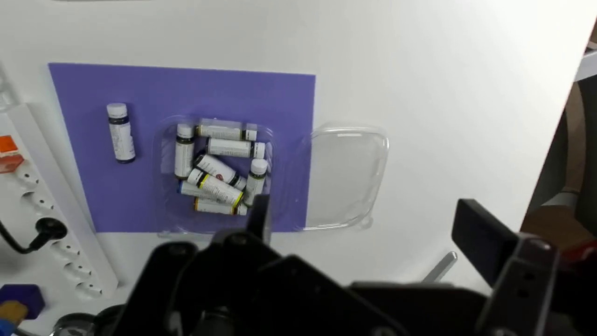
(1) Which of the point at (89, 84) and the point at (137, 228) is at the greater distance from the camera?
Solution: point at (137, 228)
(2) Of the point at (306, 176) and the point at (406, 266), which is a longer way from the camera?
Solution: point at (406, 266)
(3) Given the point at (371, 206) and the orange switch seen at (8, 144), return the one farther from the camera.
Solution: point at (371, 206)
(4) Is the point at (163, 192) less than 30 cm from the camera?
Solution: no
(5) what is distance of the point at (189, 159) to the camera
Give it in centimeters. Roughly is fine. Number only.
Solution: 47
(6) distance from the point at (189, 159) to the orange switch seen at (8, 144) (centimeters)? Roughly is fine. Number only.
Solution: 21
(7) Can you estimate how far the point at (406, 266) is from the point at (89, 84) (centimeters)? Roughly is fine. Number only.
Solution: 59
